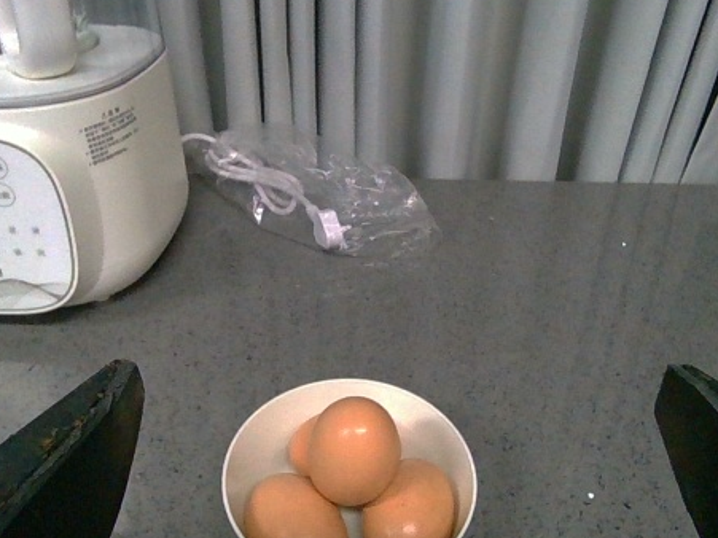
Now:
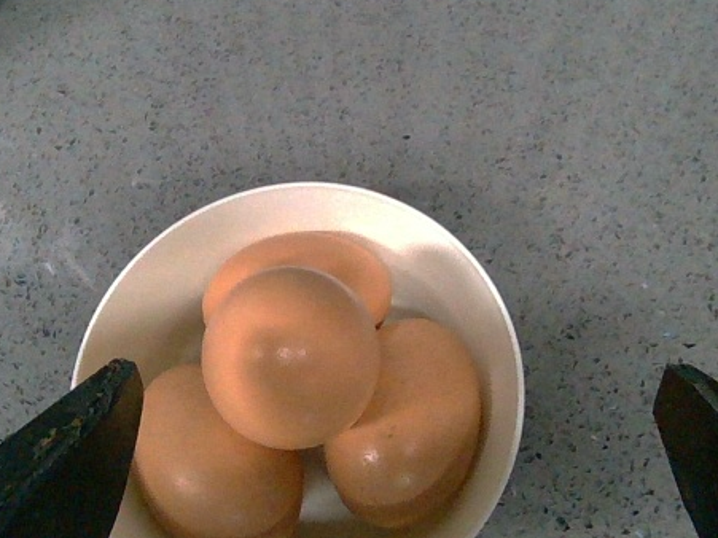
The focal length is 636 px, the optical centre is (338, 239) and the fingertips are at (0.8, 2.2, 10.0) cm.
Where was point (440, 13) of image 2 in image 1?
[431, 308]
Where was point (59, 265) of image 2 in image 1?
[186, 431]
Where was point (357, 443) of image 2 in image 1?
[383, 510]
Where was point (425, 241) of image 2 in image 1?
[422, 415]
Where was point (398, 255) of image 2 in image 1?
[406, 428]
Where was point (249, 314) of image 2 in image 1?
[334, 419]
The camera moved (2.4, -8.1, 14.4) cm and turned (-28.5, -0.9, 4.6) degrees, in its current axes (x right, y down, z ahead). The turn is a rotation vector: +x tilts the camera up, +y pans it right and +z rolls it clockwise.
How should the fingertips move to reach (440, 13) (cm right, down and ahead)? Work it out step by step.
Match in image 1: (431, 308)
Lens distortion: small
Corrected for the turn = (431, 308) rotated by (28.5, 0.9, -4.6) degrees = (441, -31)
Disparity in y = -31 - 13 = -44 px
Pixels from centre = -31 - 239 = -270 px
Depth = (focal length * move down - pixels from centre * move ahead) / disparity = (636 * (-8.1) - (-270) * 14.4) / (-44) = (-5151.6 - (-3888)) / (-44) = -1263.6 / (-44) = 28.7 cm
Right of the camera = (x - centre x) * depth / focal length = (440 - 338) * 28.7 / 636 = 4.6 cm
Down from the camera = (y - centre y) * depth / focal length = (13 - 239) * 28.7 / 636 = -10.2 cm
From the fingertips = (right, down, depth) - fingertips = (4.6, -10.2, 28.7) - (0.8, 2.2, 10.0) = (3.8, -12.4, 18.7) cm
Would closing now pinch that exact spot? no
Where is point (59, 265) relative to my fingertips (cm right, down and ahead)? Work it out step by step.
Match in image 1: (186, 431)
Lens distortion: small
Corrected for the turn = (186, 431) rotated by (28.5, 0.9, -4.6) degrees = (203, 118)
Disparity in y = 118 - 265 = -147 px
Pixels from centre = 118 - 239 = -121 px
Depth = (focal length * move down - pixels from centre * move ahead) / disparity = (636 * (-8.1) - (-121) * 14.4) / (-147) = (-5151.6 - (-1742.4)) / (-147) = -3409.2 / (-147) = 23.2 cm
Right of the camera = (x - centre x) * depth / focal length = (59 - 338) * 23.2 / 636 = -10.2 cm
Down from the camera = (y - centre y) * depth / focal length = (265 - 239) * 23.2 / 636 = 0.9 cm
From the fingertips = (right, down, depth) - fingertips = (-10.2, 0.9, 23.2) - (0.8, 2.2, 10.0) = (-11.0, -1.3, 13.2) cm
Would closing now pinch that exact spot? no
